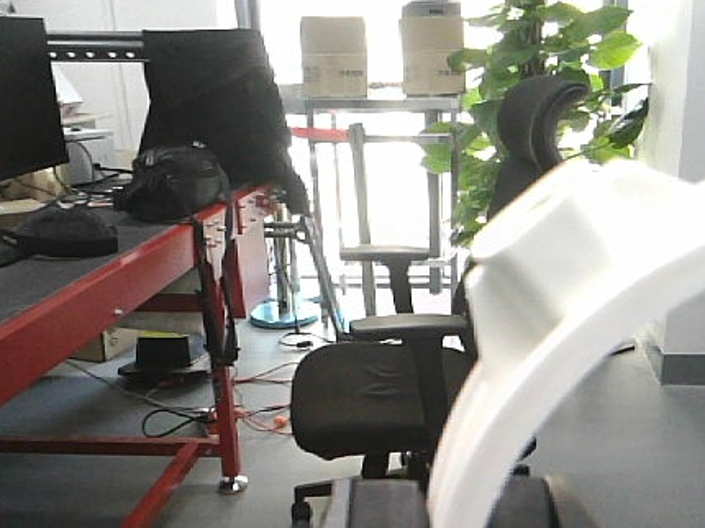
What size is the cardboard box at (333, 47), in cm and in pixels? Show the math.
Real size ≈ 27.0 cm
Endpoints: (333, 17), (333, 95)
Size in the image = 95 − 17 = 78 px
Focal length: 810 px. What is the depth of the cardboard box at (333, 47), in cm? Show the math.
Depth = focal length × real size / size in the image = 810 × 27.0 / 78 = 280.4 cm
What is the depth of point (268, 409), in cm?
265.2
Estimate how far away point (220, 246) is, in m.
2.050
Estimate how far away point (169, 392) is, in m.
2.740
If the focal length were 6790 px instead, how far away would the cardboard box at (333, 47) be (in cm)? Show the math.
Depth = focal length × real size / size in the image = 6790 × 27.0 / 78 = 2350.4 cm
